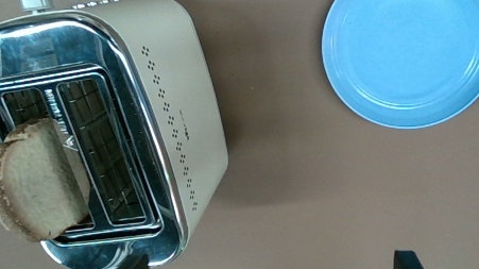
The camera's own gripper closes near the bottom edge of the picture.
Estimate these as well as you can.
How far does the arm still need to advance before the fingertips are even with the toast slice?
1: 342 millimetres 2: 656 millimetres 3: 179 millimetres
3
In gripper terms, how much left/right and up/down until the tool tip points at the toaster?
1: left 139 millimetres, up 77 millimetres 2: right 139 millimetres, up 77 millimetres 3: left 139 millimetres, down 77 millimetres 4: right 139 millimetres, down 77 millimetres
1
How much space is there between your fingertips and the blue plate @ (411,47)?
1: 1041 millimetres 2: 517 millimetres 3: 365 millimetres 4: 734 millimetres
3
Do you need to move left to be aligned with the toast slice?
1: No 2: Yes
2
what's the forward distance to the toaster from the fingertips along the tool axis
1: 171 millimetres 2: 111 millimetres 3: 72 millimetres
1
